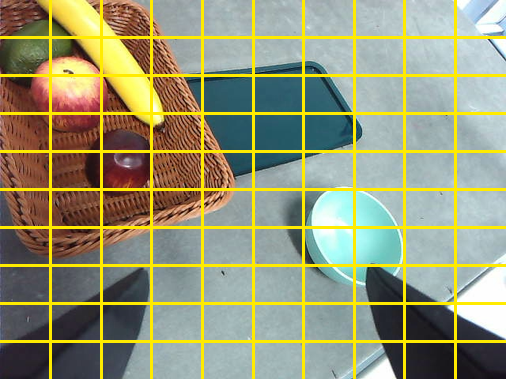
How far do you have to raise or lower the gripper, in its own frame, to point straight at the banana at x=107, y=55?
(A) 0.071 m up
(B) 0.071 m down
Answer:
A
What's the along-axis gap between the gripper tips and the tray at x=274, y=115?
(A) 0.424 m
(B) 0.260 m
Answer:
A
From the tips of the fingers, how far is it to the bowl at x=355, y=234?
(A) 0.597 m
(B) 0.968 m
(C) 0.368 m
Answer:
C
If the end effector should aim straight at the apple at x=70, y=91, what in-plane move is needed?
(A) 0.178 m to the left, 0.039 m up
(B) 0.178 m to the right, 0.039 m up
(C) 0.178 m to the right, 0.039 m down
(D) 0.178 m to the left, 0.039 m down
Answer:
A
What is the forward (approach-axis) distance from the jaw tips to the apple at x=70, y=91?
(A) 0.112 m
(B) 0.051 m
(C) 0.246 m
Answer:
C
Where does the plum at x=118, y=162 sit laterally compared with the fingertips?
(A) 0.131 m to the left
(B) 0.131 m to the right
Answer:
A
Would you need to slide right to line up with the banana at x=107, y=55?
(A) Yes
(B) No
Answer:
B
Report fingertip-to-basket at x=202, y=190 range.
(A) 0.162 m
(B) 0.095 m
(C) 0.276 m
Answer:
C
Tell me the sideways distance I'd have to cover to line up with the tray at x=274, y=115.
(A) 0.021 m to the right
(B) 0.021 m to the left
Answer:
A
